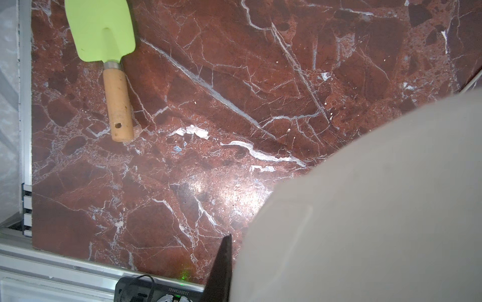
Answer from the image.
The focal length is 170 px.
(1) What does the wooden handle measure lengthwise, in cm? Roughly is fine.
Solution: 8 cm.
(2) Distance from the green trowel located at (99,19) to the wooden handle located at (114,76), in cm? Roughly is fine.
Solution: 7 cm.
